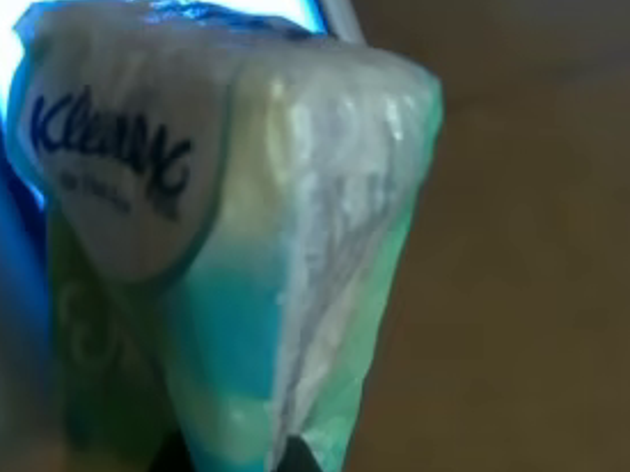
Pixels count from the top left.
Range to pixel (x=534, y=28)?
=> around 7.8 inches
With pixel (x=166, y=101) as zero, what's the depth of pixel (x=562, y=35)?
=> around 4.7 inches
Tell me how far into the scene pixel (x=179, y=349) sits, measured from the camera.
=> around 3.0 inches
